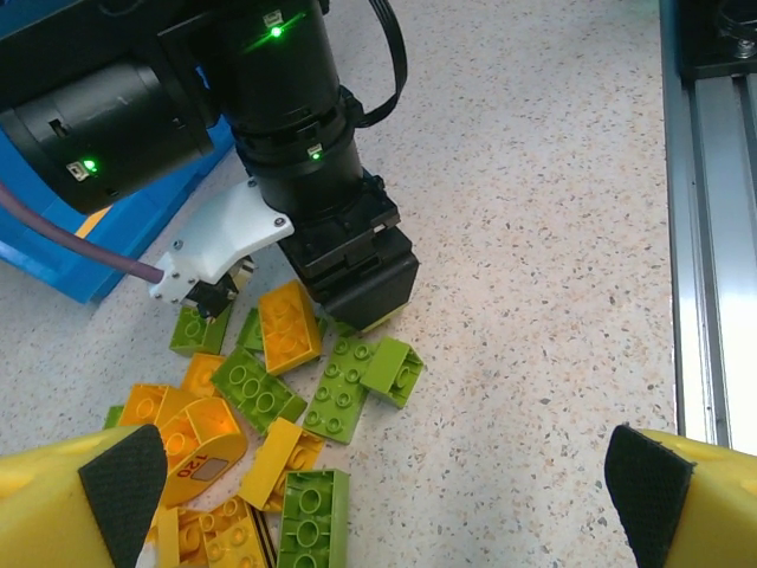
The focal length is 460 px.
The width across the long green brick @ (332, 417) works out to 3.3 centimetres.
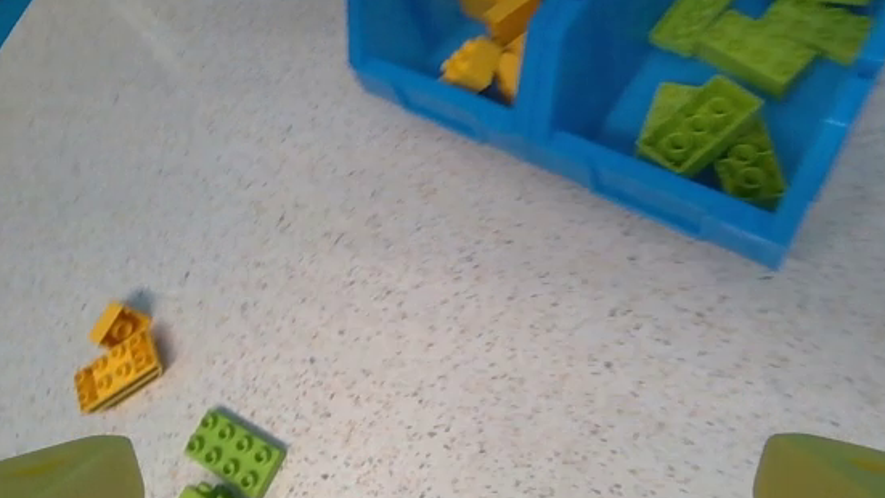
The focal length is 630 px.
The width across the orange lego @ (132, 363) works out to 3.4 centimetres.
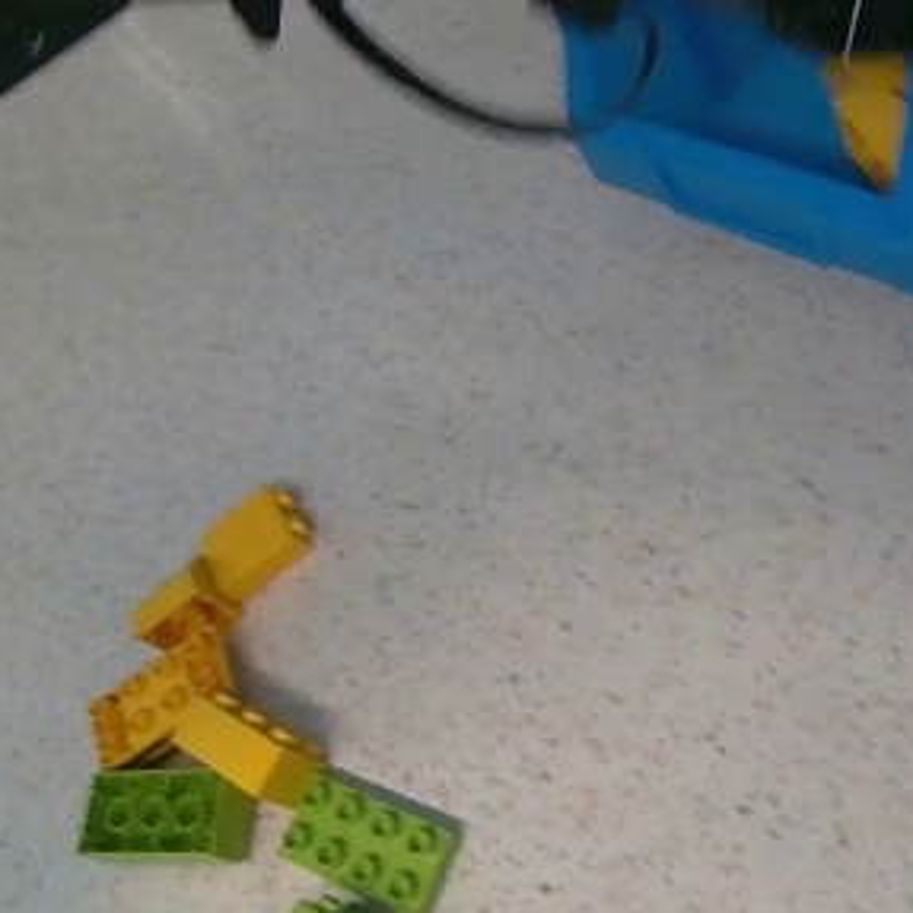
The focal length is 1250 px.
The width across the green lego @ (351, 838) works out to 3.1 centimetres.
